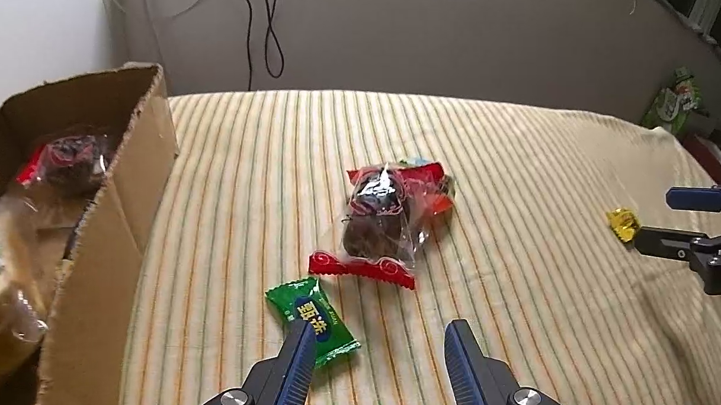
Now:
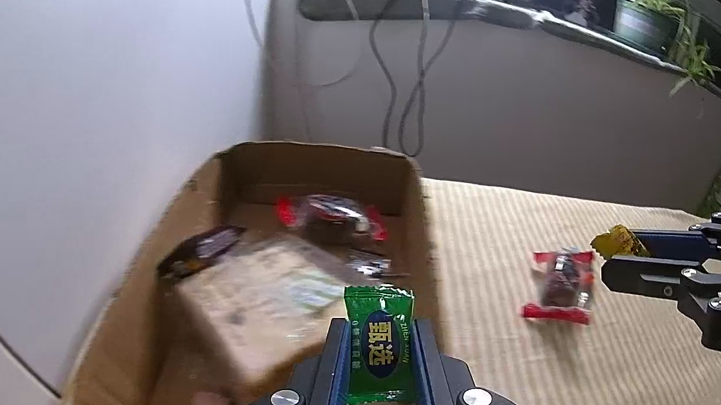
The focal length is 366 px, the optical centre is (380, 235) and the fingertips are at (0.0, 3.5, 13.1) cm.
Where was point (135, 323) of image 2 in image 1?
out of view
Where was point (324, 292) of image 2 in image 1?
out of view
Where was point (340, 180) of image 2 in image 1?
[104, 114]
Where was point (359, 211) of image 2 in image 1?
[101, 148]
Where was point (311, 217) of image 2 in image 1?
[49, 166]
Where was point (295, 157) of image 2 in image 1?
[59, 98]
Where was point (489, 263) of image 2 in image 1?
[278, 192]
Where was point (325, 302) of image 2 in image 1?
out of view
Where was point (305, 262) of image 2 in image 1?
out of view
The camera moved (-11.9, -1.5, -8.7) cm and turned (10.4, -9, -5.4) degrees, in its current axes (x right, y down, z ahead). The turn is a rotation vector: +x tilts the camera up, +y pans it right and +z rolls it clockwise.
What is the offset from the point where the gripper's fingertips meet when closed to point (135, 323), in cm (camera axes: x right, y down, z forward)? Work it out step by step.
In image 1: out of view, so can't triangulate
Estimated depth ≈ 17.0 cm
Right of the camera ≈ -14.0 cm
Down from the camera ≈ 5.0 cm
Offset = (right, down, depth) - fingertips = (-14.0, 5.0, 17.0) - (0.0, 3.5, 13.1) = (-14.0, 1.5, 3.9) cm
Is that point where the fingertips would close? no
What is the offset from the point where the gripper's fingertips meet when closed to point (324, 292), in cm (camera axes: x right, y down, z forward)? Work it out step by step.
In image 1: out of view, so can't triangulate
Estimated depth ≈ 19.0 cm
Right of the camera = (x - centre x) · depth / focal length = (324 - 380) · 19.0 / 366 = -2.9 cm
Down from the camera = (y - centre y) · depth / focal length = (292 - 235) · 19.0 / 366 = 3.0 cm
Offset = (right, down, depth) - fingertips = (-2.9, 3.0, 19.0) - (0.0, 3.5, 13.1) = (-2.9, -0.5, 5.9) cm
Is that point where the fingertips would close? no
